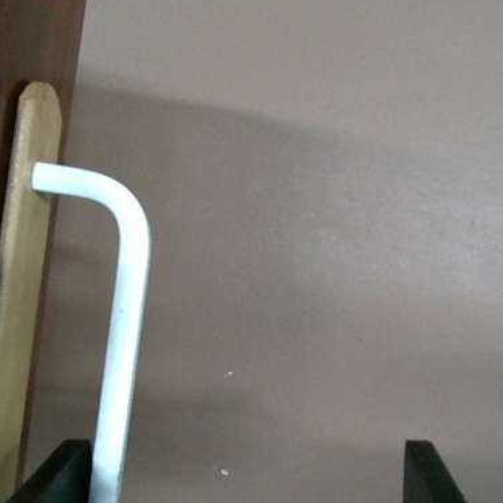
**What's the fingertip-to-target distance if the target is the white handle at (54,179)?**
approx. 10.3 cm

